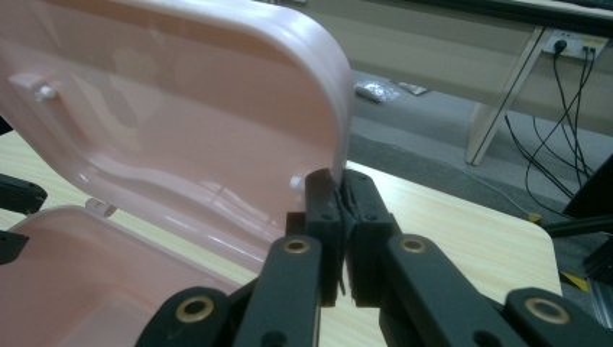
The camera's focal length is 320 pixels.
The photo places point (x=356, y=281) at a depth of 3.1 in.
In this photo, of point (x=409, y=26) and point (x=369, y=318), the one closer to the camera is point (x=369, y=318).
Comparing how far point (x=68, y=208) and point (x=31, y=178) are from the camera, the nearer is point (x=68, y=208).
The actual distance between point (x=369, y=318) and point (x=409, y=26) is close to 52.8 in.
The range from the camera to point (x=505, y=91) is 49.7 in.
